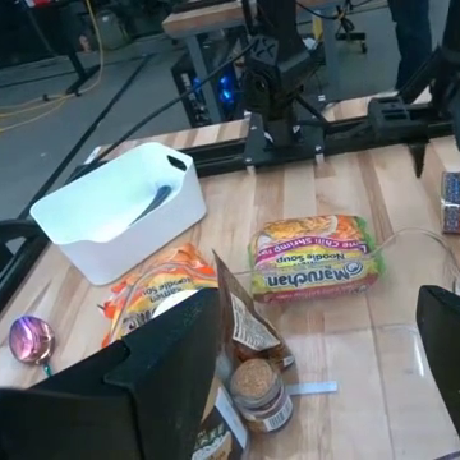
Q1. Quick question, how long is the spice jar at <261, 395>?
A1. 57 mm.

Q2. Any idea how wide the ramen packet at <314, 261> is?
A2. roughly 127 mm

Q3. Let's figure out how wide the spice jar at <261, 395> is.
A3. Best guess: 37 mm.

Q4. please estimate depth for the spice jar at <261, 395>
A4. That's 300 mm.

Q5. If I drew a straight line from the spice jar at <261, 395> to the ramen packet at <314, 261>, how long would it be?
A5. Roughly 154 mm in a straight line.

